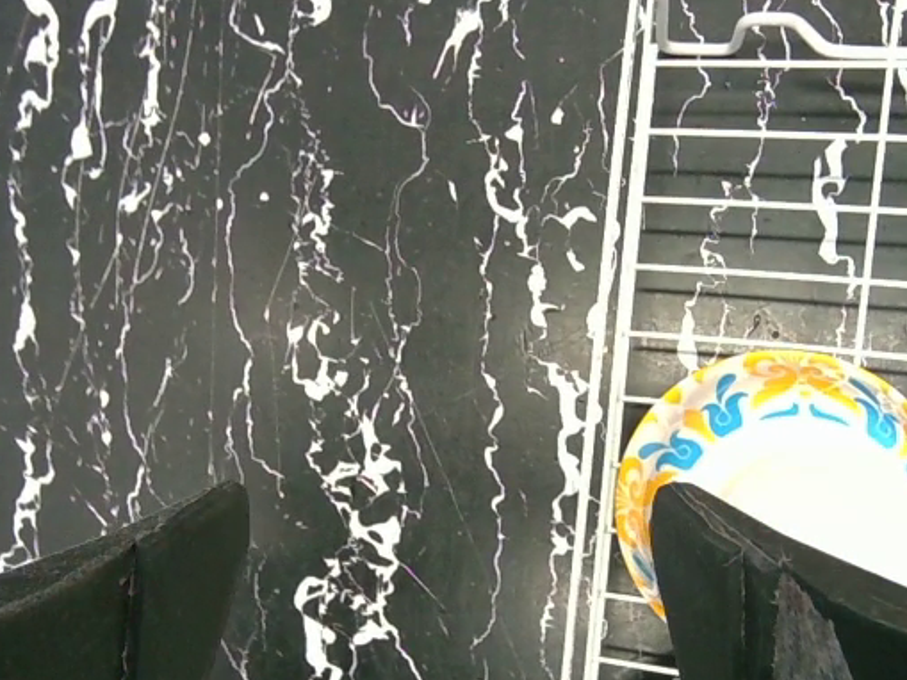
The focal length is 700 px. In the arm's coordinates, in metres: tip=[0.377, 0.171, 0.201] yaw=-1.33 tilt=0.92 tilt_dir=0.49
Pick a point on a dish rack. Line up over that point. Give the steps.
Dish rack: at (861, 203)
Going straight down, the gripper lands at: (576, 452)
Gap right in the picture ≈ 0.120 m
Gap up in the picture ≈ 0.107 m
Picture right, in the arm's axes = (cos(yaw), sin(yaw)) = (cos(-1.33), sin(-1.33)) = (0.238, -0.971)
Picture up, in the arm's axes = (-sin(yaw), cos(yaw)) = (0.971, 0.238)
Move = gap right · picture right + gap up · picture up = 0.120 · (0.238, -0.971) + 0.107 · (0.971, 0.238) = (0.132, -0.091) m
Goal = tip + move = (0.377, 0.171) + (0.132, -0.091) = (0.509, 0.080) m
Length of the move = √(0.132² + (-0.091)²) = 0.160 m
Lined up before the move (within 0.02 m)? 0.160 ≥ 0.02, so no
